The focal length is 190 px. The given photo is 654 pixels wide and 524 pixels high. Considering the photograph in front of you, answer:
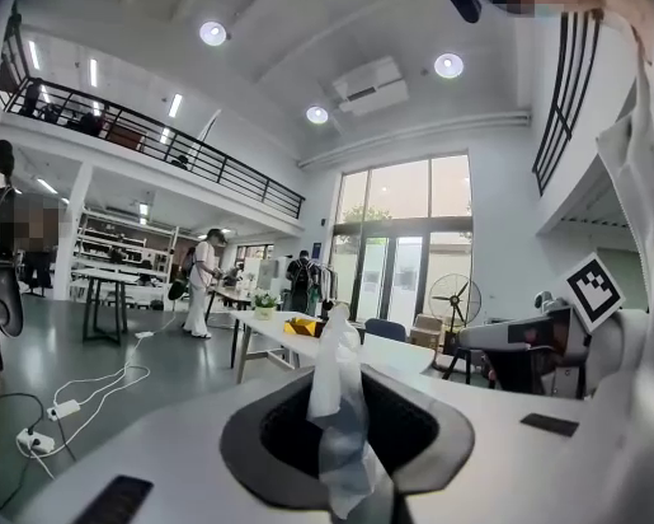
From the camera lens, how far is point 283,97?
4.311m

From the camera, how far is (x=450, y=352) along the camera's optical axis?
8.654ft

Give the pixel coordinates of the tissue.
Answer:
[333, 383]

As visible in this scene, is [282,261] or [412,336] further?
[282,261]

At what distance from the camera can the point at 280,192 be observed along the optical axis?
529.8 cm

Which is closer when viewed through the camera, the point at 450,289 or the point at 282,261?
the point at 450,289

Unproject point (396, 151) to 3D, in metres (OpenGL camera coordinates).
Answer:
(1.785, 2.917, -4.480)

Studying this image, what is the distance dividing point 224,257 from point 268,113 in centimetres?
601.4

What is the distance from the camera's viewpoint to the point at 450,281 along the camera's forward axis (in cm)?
292.0

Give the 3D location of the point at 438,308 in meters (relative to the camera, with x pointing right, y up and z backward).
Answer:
(1.888, -0.783, -2.881)

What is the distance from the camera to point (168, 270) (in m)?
3.247

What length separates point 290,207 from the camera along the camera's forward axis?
5789mm

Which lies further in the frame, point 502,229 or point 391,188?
point 391,188

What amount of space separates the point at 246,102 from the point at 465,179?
5.756 metres

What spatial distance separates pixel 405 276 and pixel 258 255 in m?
5.514

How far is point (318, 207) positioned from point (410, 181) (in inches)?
105.70

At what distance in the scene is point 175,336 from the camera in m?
2.207

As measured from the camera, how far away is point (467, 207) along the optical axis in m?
3.324
